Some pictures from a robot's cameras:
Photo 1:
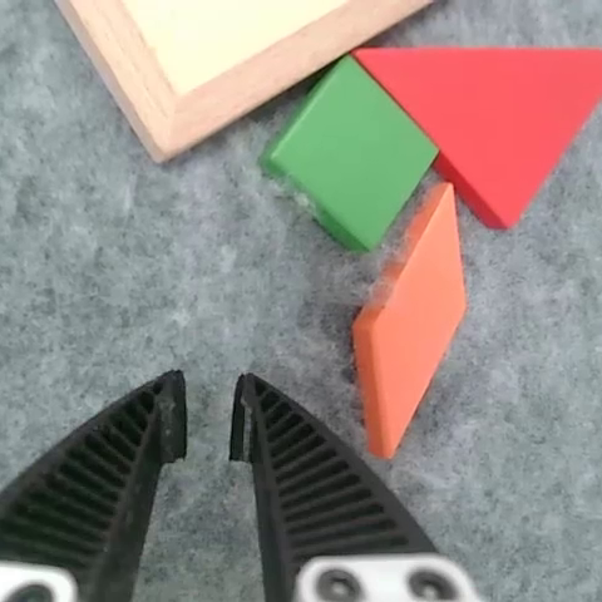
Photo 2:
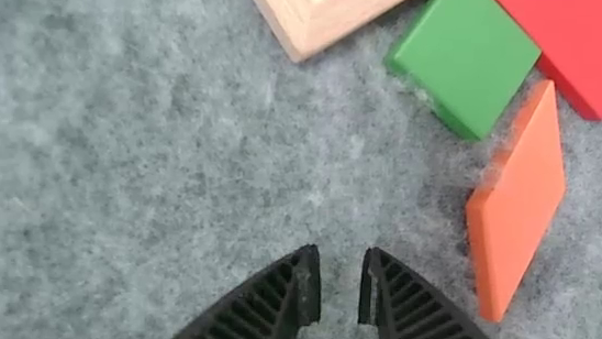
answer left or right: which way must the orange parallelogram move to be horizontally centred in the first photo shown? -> Left
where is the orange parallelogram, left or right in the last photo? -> Right
